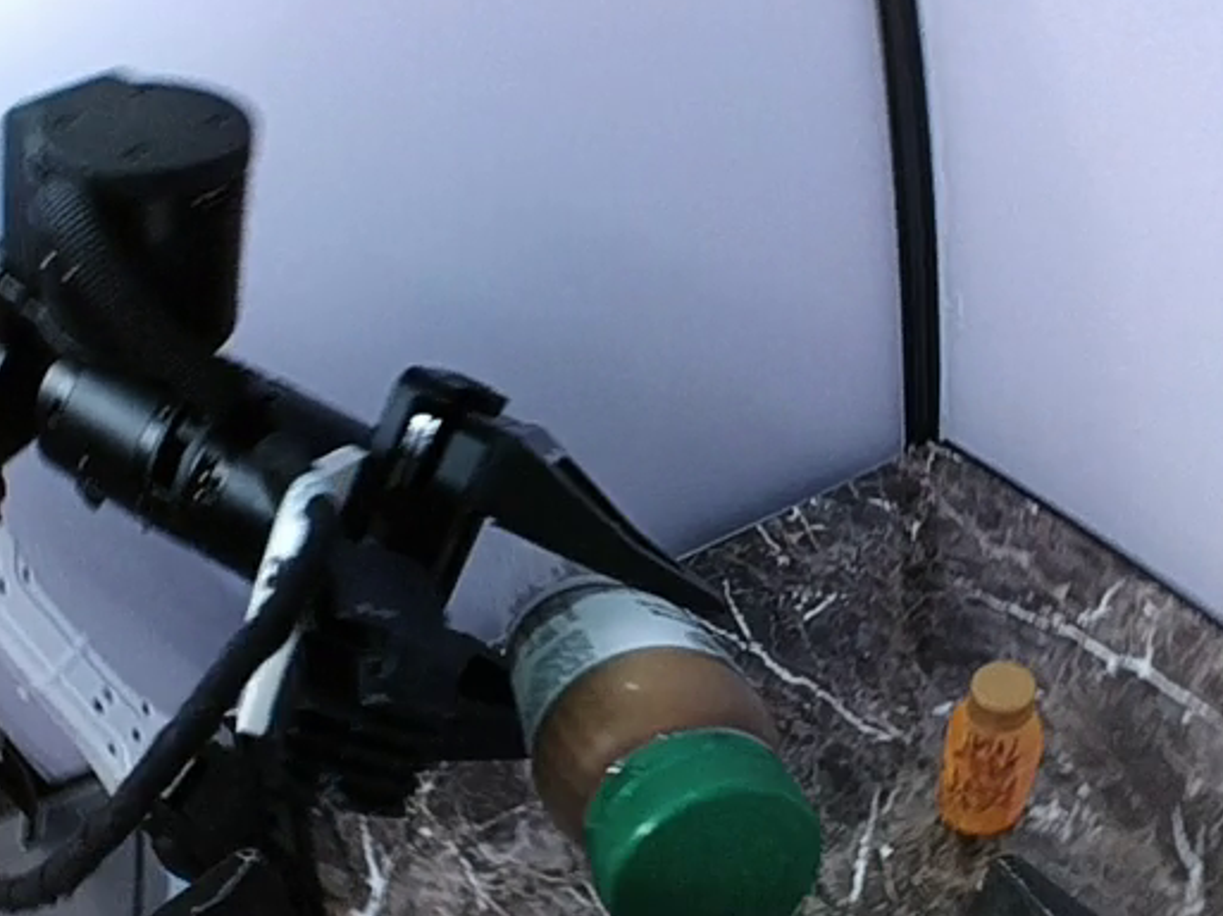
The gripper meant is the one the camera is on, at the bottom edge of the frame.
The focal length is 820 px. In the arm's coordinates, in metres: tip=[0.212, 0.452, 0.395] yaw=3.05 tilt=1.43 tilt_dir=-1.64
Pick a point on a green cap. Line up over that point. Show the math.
Green cap: pixel (704, 843)
Where the gripper would land: below the image
Gap right in the image ~ 0.008 m
Gap up in the image ~ 0.023 m
Image right, in the arm's axes = (cos(yaw), sin(yaw)) = (cos(3.05), sin(3.05)) = (-0.996, 0.091)
Image up, in the arm's axes = (-sin(yaw), cos(yaw)) = (-0.091, -0.996)
Move = gap right * image right + gap up * image up = 0.008 * (-0.996, 0.091) + 0.023 * (-0.091, -0.996) = (-0.010, -0.022) m
Target = tip + move = (0.212, 0.452) + (-0.010, -0.022) = (0.202, 0.430) m
Distance to move = sqrt((-0.010)**2 + (-0.022)**2) = 0.024 m
Lined up before the move (within 0.02 m)? 0.024 >= 0.02, so no
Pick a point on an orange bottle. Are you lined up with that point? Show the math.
Orange bottle: pixel (995, 740)
Where the gripper would land: below the image
Gap right in the image ~ 0.154 m
Gap up in the image ~ 0.224 m
Image right, in the arm's axes = (cos(yaw), sin(yaw)) = (cos(3.05), sin(3.05)) = (-0.996, 0.091)
Image up, in the arm's axes = (-sin(yaw), cos(yaw)) = (-0.091, -0.996)
Move = gap right * image right + gap up * image up = 0.154 * (-0.996, 0.091) + 0.224 * (-0.091, -0.996) = (-0.174, -0.209) m
Target = tip + move = (0.212, 0.452) + (-0.174, -0.209) = (0.038, 0.243) m
Distance to move = sqrt((-0.174)**2 + (-0.209)**2) = 0.272 m
Lined up (within 0.02 m)? 0.272 >= 0.02, so no
